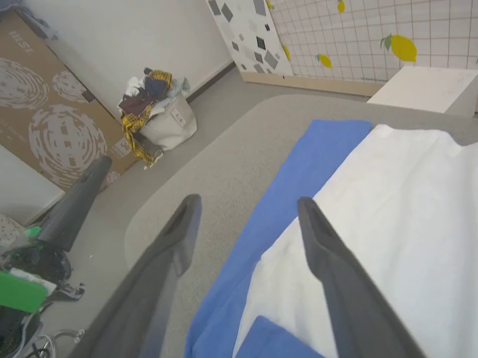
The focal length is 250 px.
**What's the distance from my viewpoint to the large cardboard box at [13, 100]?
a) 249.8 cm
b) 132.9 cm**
b

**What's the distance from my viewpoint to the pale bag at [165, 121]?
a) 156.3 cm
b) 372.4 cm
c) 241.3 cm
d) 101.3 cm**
a

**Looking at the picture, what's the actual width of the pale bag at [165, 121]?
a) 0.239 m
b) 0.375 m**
a

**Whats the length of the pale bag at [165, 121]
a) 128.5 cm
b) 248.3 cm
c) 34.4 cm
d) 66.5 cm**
c

